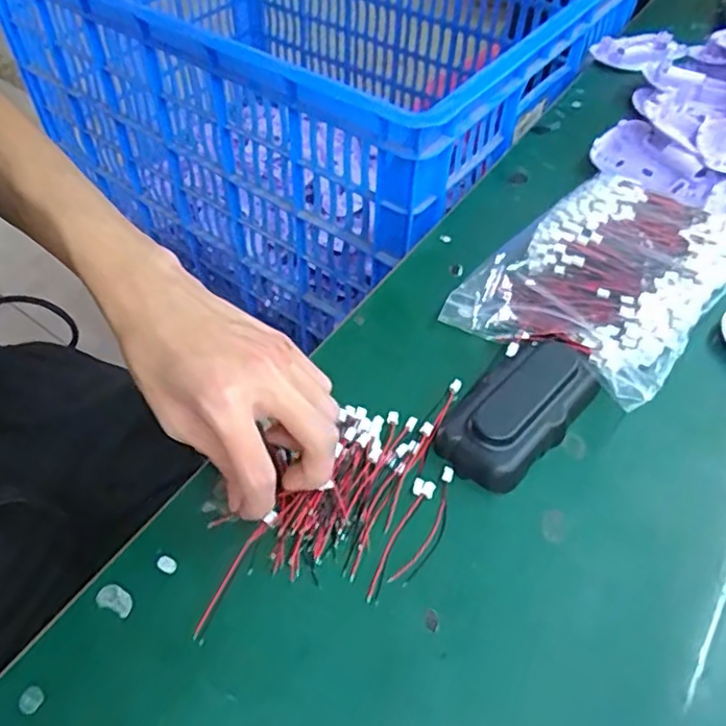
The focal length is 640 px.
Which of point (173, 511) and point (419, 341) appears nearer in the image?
point (173, 511)

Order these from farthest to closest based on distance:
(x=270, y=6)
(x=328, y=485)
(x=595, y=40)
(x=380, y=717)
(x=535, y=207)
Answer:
(x=270, y=6)
(x=595, y=40)
(x=535, y=207)
(x=328, y=485)
(x=380, y=717)

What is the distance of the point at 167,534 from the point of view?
34.1 cm

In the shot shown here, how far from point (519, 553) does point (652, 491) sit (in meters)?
0.084

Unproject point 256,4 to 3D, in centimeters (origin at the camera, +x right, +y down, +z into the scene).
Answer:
(-17.8, -60.0, 100.8)

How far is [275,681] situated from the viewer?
0.985 ft

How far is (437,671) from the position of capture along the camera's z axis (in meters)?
0.308

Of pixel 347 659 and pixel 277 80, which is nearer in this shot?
pixel 347 659

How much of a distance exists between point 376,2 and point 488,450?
0.792 m

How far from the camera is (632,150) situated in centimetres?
51.6

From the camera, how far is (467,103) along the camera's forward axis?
49.0 cm

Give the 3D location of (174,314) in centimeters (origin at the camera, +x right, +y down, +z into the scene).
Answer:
(-10.0, -2.6, 32.8)

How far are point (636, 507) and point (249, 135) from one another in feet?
1.472

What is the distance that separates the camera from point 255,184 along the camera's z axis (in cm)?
62.9

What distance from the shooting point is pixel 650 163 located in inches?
20.01

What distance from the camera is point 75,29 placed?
63.6 cm

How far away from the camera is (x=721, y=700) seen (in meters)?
0.302

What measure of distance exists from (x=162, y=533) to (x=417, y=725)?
0.504 feet

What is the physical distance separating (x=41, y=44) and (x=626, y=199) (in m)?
0.665

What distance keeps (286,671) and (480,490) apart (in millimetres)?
136

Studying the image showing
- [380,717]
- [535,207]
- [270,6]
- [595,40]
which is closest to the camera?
[380,717]

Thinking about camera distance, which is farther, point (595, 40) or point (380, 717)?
point (595, 40)

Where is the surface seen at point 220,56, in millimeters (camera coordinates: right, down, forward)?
(-124, -267, 526)
